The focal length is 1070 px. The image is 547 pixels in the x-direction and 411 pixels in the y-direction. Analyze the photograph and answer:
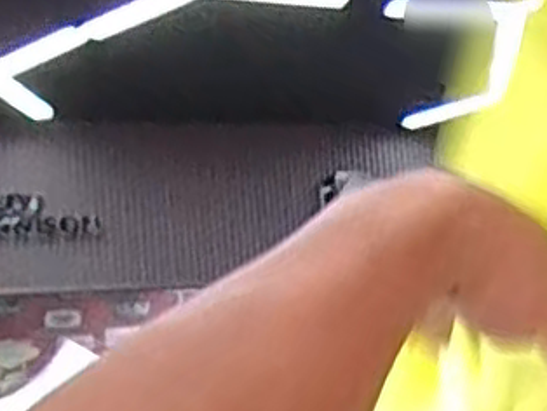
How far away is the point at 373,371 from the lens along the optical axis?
12.31 inches

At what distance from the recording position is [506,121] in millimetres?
524

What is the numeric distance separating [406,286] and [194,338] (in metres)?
0.087

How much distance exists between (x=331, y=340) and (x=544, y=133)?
274 mm

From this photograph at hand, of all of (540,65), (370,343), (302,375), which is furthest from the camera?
(540,65)

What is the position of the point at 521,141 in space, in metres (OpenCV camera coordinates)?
(0.123, -0.032, 0.527)

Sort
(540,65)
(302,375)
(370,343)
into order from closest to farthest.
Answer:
(302,375) → (370,343) → (540,65)

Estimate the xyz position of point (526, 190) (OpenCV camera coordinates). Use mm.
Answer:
(127, -8, 532)

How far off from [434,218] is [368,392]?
0.065 m

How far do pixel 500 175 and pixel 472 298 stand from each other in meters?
0.162

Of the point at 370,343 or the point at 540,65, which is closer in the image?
the point at 370,343

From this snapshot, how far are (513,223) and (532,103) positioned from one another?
0.512ft

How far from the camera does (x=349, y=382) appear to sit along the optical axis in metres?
0.297

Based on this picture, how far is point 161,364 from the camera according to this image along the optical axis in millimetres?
256

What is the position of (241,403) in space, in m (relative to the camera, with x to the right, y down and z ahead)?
(-0.008, 0.048, 0.262)

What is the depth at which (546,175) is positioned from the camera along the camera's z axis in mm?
533

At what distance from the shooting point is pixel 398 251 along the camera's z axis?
1.074 feet

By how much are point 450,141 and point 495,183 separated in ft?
0.101

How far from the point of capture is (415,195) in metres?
0.341

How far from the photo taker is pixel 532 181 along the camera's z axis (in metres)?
0.532

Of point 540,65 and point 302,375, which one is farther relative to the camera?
point 540,65

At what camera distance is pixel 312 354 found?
11.34 inches
